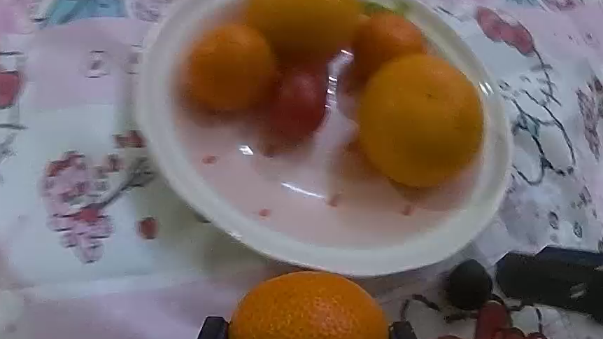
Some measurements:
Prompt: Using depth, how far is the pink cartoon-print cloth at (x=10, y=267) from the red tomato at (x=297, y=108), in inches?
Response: Close to 5.8 in.

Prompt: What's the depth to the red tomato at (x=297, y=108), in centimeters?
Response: The camera is 19.9 cm from the red tomato at (x=297, y=108).

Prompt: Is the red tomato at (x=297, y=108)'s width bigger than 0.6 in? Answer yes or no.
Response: Yes.

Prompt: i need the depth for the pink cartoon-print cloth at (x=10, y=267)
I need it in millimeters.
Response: Depth: 147 mm.

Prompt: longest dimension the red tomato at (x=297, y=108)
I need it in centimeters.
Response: Somewhere around 3.8 cm.

